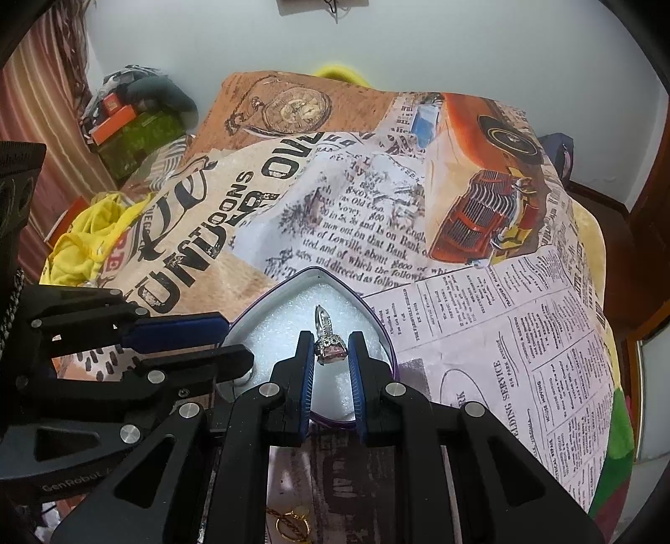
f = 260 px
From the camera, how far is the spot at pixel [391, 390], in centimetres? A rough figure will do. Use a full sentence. The spot at pixel [391, 390] lies at roughly 8 cm from the camera.
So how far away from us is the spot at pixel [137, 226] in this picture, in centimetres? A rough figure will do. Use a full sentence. Seen from the camera, the spot at pixel [137, 226] lies at a depth of 26 cm.
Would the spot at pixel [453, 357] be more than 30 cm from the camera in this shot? no
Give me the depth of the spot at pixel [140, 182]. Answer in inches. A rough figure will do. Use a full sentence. In camera coordinates, the spot at pixel [140, 182] has a depth of 31 in.
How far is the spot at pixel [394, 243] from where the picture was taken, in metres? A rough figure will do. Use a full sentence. The spot at pixel [394, 243] is at a depth of 0.20 m.
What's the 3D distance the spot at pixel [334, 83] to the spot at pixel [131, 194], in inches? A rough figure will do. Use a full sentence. Measured point to point, the spot at pixel [334, 83] and the spot at pixel [131, 194] are 32 in apart.
